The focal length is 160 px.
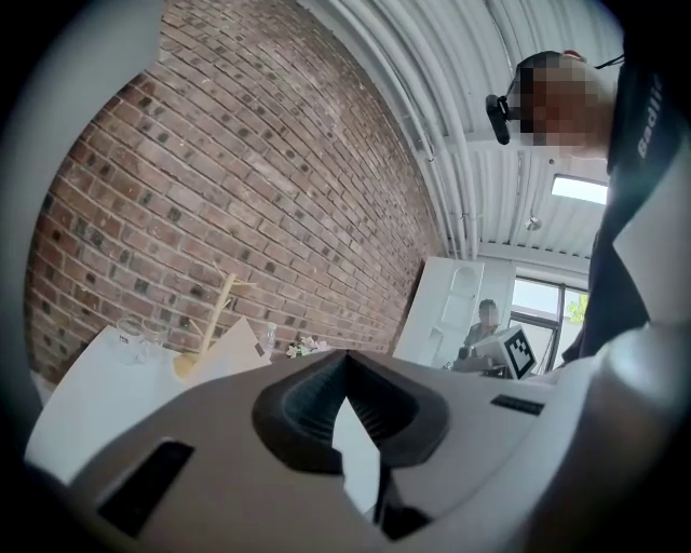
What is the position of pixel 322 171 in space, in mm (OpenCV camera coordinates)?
(-102, -460, 663)

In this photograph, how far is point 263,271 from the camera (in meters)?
0.573

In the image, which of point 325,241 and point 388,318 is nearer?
point 325,241

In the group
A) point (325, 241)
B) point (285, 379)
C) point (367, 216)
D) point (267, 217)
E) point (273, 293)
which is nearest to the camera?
point (285, 379)

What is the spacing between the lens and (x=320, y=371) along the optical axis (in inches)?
3.11

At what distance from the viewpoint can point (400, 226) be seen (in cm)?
121.3

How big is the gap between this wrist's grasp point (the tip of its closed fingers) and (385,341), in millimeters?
1455

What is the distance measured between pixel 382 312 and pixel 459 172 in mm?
1680

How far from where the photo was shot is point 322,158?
2.118ft

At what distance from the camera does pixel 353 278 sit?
93.1 centimetres

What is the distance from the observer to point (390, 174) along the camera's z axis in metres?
1.026

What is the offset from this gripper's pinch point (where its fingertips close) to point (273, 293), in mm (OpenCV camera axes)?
(-289, 26, 504)

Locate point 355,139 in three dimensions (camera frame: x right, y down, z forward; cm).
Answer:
(6.0, -73.8, 75.6)

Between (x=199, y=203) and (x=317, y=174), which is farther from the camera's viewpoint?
(x=317, y=174)

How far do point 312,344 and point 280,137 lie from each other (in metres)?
0.863

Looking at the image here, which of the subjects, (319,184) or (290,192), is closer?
(290,192)

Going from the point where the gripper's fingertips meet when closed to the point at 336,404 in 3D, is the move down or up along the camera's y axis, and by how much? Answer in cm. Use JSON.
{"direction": "down", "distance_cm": 3.2}

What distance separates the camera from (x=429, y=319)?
1350mm

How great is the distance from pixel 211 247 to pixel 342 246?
22.69 inches

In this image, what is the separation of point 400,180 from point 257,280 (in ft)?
3.904

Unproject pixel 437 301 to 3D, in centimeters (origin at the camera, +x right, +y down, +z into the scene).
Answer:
(84.7, 26.2, 136.2)

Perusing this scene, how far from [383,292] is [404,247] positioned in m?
0.425

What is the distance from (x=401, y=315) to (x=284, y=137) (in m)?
1.584

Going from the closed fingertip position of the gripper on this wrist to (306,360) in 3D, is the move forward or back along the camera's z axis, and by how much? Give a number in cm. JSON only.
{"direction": "back", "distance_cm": 1.8}

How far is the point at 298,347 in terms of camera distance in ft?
2.134

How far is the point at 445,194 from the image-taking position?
4.987ft

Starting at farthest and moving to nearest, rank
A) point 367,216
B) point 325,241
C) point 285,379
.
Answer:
1. point 367,216
2. point 325,241
3. point 285,379
